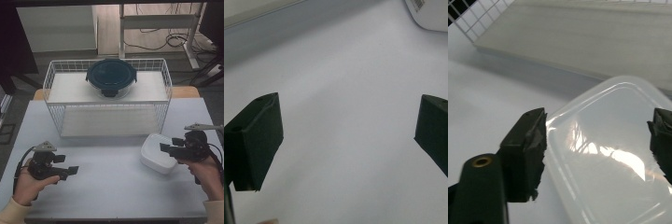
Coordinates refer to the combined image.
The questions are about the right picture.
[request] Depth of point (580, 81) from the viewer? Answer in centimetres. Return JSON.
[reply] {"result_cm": 29.0}
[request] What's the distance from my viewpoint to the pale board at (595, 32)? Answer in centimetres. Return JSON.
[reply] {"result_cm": 31.1}
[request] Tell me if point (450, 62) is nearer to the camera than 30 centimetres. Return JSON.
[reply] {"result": false}
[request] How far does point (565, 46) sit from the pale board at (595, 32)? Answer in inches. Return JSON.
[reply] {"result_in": 2.0}
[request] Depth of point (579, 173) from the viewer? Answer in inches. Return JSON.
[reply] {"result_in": 6.0}
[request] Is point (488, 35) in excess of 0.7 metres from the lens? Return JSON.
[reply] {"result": false}
